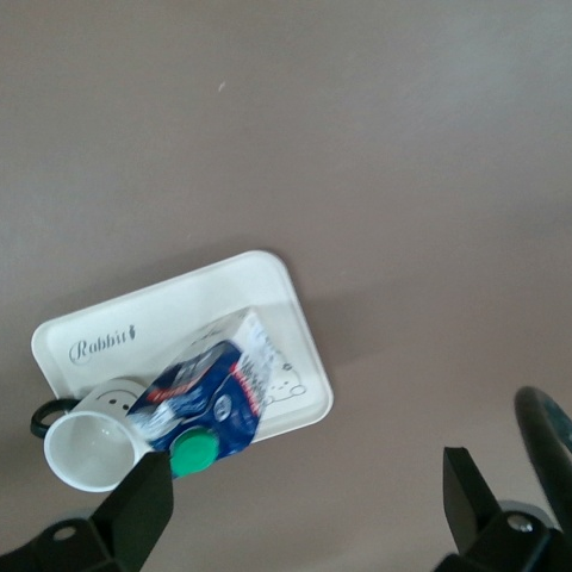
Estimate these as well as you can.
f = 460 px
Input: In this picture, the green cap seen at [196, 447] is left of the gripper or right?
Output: Left.
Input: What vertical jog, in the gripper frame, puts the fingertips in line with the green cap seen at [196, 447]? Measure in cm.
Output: 8.0cm down.
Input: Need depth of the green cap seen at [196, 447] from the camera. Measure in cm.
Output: Around 34.4cm.
